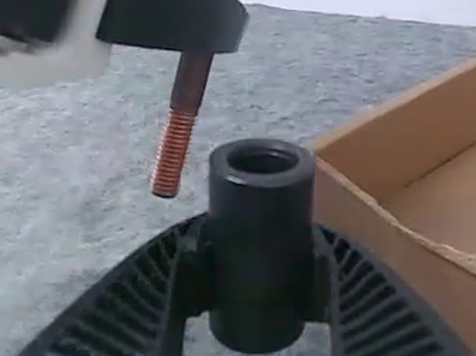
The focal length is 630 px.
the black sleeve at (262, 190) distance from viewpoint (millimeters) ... 103
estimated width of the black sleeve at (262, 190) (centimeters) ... 2
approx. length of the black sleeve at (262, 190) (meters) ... 0.04
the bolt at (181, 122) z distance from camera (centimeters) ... 19
